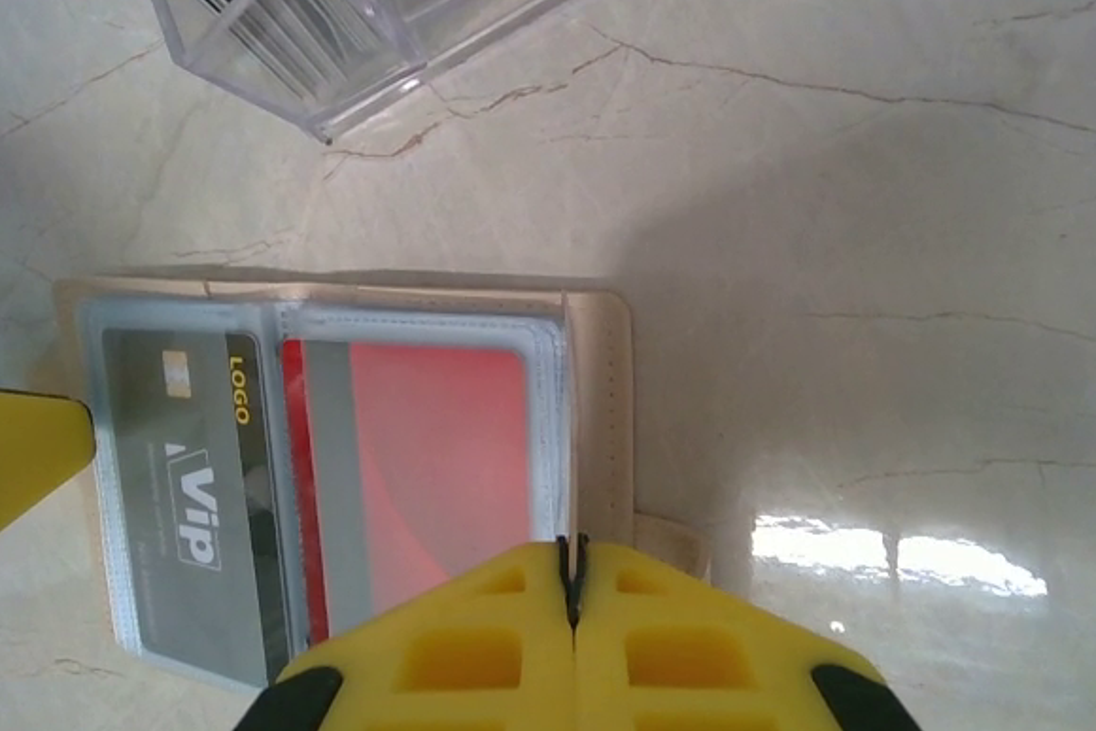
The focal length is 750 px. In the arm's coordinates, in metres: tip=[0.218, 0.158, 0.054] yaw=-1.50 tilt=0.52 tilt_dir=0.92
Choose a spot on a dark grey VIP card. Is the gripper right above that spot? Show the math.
Dark grey VIP card: pixel (184, 493)
Where the gripper would land: (674, 470)
Gap right in the image ≈ -0.119 m
Gap up in the image ≈ -0.019 m
Image right, in the arm's axes = (cos(yaw), sin(yaw)) = (cos(-1.50), sin(-1.50)) = (0.071, -0.997)
Image up, in the arm's axes = (-sin(yaw), cos(yaw)) = (0.997, 0.071)
Move = gap right × image right + gap up × image up = -0.119 × (0.071, -0.997) + (-0.019) × (0.997, 0.071) = (-0.027, 0.117) m
New position = tip + move = (0.218, 0.158) + (-0.027, 0.117) = (0.191, 0.275) m
Length of the move = √((-0.027)² + 0.117²) = 0.120 m
Lined up (within 0.02 m)? 0.120 ≥ 0.02, so no
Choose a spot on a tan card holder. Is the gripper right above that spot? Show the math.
Tan card holder: pixel (603, 418)
Where the gripper would land: (674, 470)
Gap right in the image ≈ -0.012 m
Gap up in the image ≈ 0.009 m
Image right, in the arm's axes = (cos(yaw), sin(yaw)) = (cos(-1.50), sin(-1.50)) = (0.071, -0.997)
Image up, in the arm's axes = (-sin(yaw), cos(yaw)) = (0.997, 0.071)
Move = gap right × image right + gap up × image up = -0.012 × (0.071, -0.997) + 0.009 × (0.997, 0.071) = (0.008, 0.013) m
New position = tip + move = (0.218, 0.158) + (0.008, 0.013) = (0.226, 0.171) m
Length of the move = √(0.008² + 0.013²) = 0.015 m
Lined up (within 0.02 m)? 0.015 < 0.02, so yes
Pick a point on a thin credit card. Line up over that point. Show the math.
Thin credit card: pixel (450, 465)
Where the gripper would land: (674, 470)
Gap right in the image ≈ -0.043 m
Gap up in the image ≈ -0.002 m
Image right, in the arm's axes = (cos(yaw), sin(yaw)) = (cos(-1.50), sin(-1.50)) = (0.071, -0.997)
Image up, in the arm's axes = (-sin(yaw), cos(yaw)) = (0.997, 0.071)
Move = gap right × image right + gap up × image up = -0.043 × (0.071, -0.997) + (-0.002) × (0.997, 0.071) = (-0.005, 0.043) m
New position = tip + move = (0.218, 0.158) + (-0.005, 0.043) = (0.213, 0.201) m
Length of the move = √((-0.005)² + 0.043²) = 0.043 m
Lined up before moving (within 0.02 m)? 0.043 ≥ 0.02, so no
